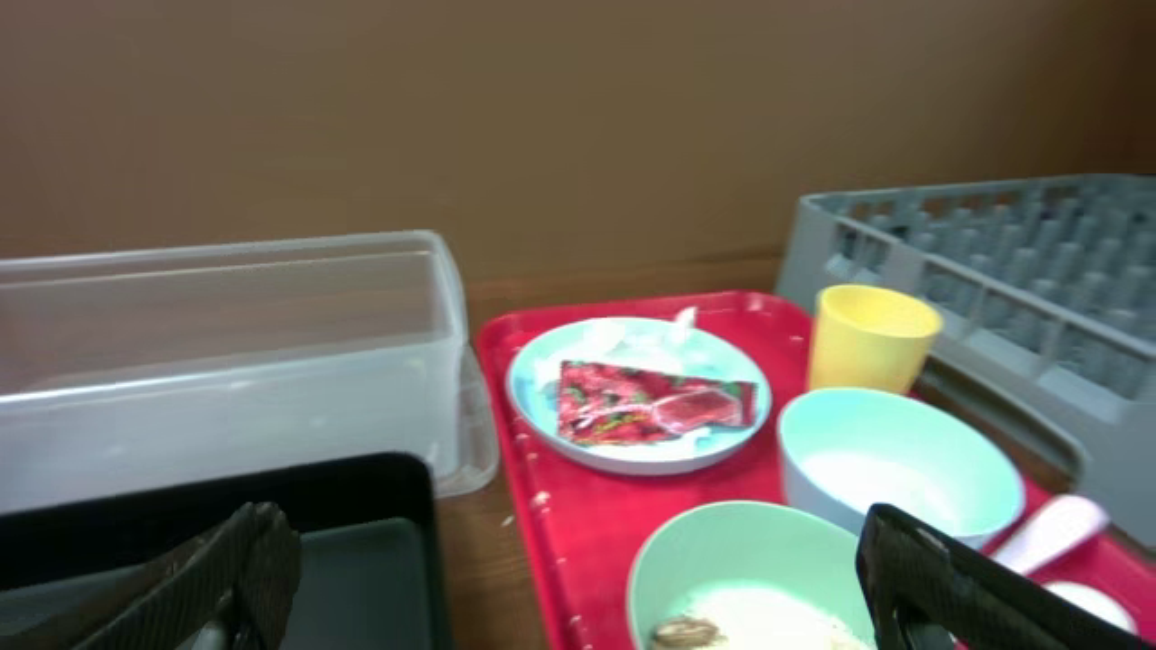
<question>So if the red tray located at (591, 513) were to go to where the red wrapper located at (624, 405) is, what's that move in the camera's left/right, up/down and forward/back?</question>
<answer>0.022 meters to the right, 0.056 meters up, 0.047 meters forward</answer>
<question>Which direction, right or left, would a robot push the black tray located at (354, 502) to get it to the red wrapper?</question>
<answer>right</answer>
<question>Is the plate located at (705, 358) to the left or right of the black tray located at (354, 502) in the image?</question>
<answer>right</answer>
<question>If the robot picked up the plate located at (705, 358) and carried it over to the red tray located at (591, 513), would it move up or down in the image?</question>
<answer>down</answer>
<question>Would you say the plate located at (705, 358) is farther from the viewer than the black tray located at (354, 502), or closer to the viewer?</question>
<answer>farther</answer>
